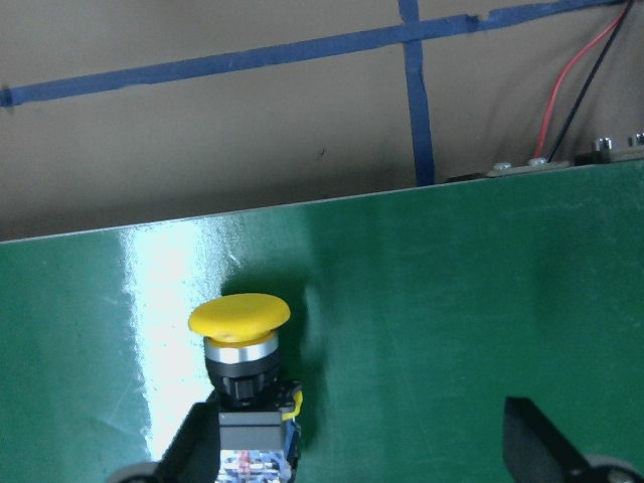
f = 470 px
Looking down the gripper's axis, the fingertips are behind the yellow-capped button @ (243, 317) by 2.4 cm.
In the plane perpendicular to the gripper's axis, the tool must move to align with the yellow-capped button @ (243, 317) by 4.3 cm to the left and 2.6 cm up.
